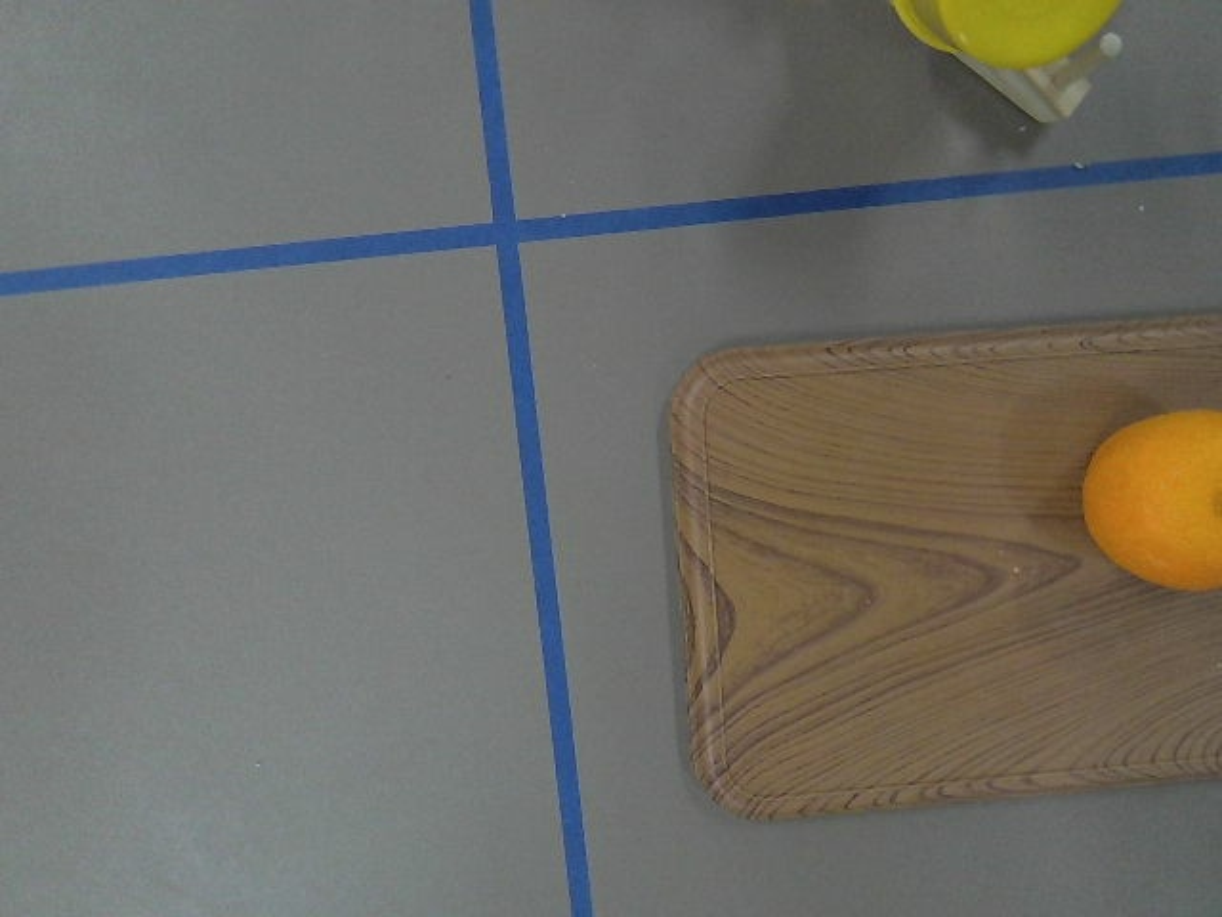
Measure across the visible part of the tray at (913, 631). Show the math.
Physical size ≈ 21.4 cm
Edge pixels: (942, 336), (975, 798)
Size in pixels = sqrt((975 - 942)^2 + (798 - 336)^2) = 463 px
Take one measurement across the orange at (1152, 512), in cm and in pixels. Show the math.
Physical size ≈ 6.9 cm
Edge pixels: (1152, 417), (1152, 581)
Size in pixels = 581 - 417 = 164 px
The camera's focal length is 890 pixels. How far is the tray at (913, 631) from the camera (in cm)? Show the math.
Depth = focal length * physical size / size in pixels = 890 * 21.4 / 463 = 41.1 cm
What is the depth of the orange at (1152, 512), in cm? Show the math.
Depth = focal length * physical size / size in pixels = 890 * 6.9 / 164 = 37.4 cm
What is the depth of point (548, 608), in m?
0.41
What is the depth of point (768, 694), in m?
0.41
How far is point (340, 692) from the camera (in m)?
0.41
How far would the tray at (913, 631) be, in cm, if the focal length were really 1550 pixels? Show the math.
Depth = focal length * physical size / size in pixels = 1550 * 21.4 / 463 = 71.6 cm
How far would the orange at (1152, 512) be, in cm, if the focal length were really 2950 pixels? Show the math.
Depth = focal length * physical size / size in pixels = 2950 * 6.9 / 164 = 124.1 cm
